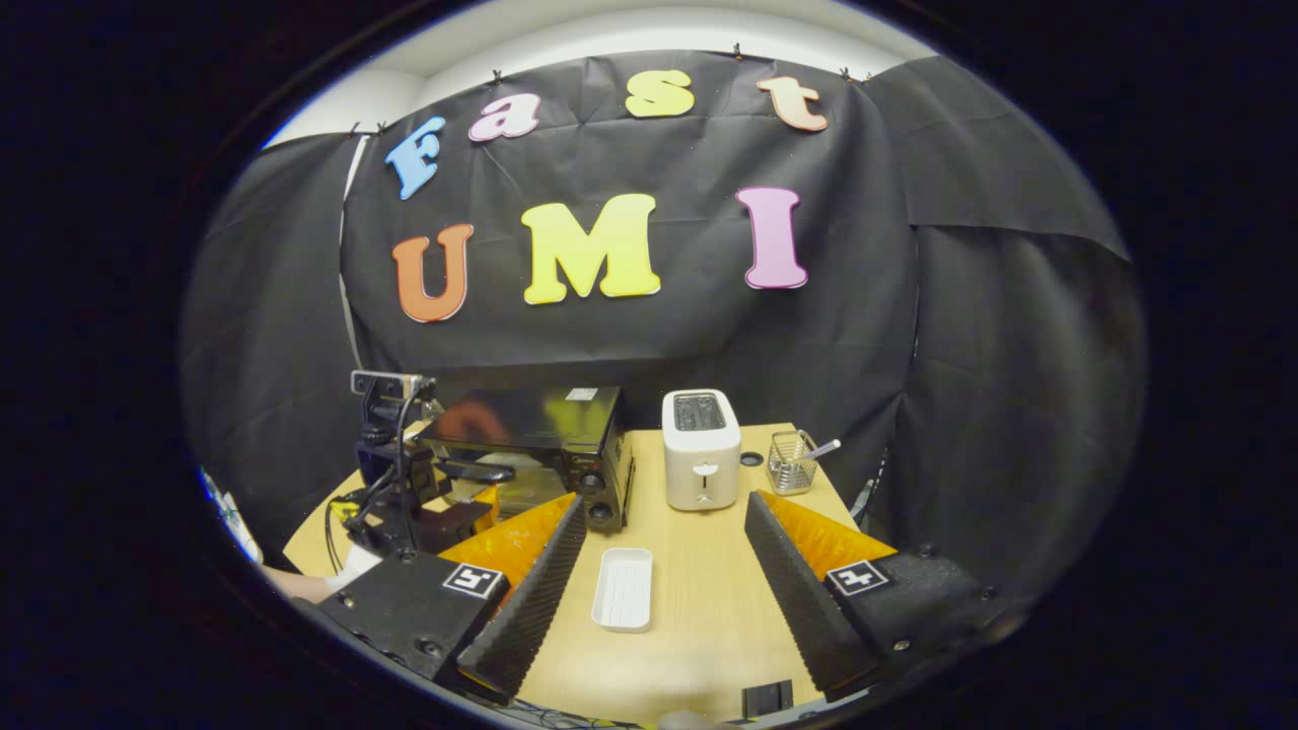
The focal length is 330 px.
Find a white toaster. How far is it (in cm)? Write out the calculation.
Location: (701, 427)
Endpoints: (665, 451), (739, 447)
Size in the image = √((739 − 665)² + (451 − 447)²) = 74 px
True size ≈ 10.9 cm
Distance from the camera = focal length × true size / size in the image = 330 × 10.9 / 74 = 48.6 cm
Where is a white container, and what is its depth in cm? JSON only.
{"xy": [620, 611], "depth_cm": 29.8}
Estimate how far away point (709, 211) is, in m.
0.685
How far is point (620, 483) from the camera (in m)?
0.459
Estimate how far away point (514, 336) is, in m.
0.783
